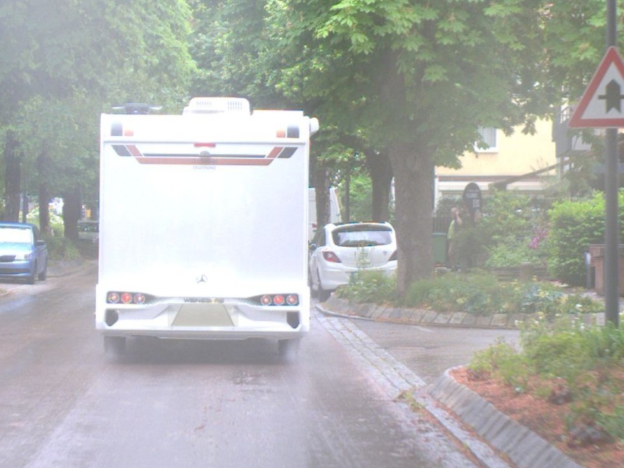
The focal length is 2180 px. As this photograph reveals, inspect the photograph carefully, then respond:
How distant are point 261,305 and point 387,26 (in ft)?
26.2

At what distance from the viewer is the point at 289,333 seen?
2242cm

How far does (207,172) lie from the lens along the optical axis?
22.5 m

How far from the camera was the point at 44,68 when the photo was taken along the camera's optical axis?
130ft

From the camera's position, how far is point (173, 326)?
22378mm

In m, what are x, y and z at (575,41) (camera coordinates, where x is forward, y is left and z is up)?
(30.22, -3.63, 2.64)

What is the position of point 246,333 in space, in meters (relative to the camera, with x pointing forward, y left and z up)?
(22.40, 0.67, -1.01)

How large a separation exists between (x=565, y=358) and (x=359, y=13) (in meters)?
11.6

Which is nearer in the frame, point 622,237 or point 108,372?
point 108,372

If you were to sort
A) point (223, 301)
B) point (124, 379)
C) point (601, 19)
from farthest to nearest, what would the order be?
point (601, 19) → point (223, 301) → point (124, 379)

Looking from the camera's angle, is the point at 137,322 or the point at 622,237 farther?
the point at 622,237

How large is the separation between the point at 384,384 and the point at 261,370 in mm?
2532

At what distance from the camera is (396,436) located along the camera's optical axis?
15.5 metres

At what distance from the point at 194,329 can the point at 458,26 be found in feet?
30.1

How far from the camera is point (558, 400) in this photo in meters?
15.5

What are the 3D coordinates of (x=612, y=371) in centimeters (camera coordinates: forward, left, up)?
(1564, -214, -98)

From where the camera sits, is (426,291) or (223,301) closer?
(223,301)

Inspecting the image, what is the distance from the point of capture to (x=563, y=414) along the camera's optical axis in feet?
48.1

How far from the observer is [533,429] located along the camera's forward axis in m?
14.2

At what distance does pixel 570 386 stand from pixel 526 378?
412 mm

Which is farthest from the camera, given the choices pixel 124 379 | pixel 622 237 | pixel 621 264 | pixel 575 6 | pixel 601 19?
pixel 622 237

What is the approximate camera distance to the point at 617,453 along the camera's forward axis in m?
12.4

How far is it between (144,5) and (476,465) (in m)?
24.2
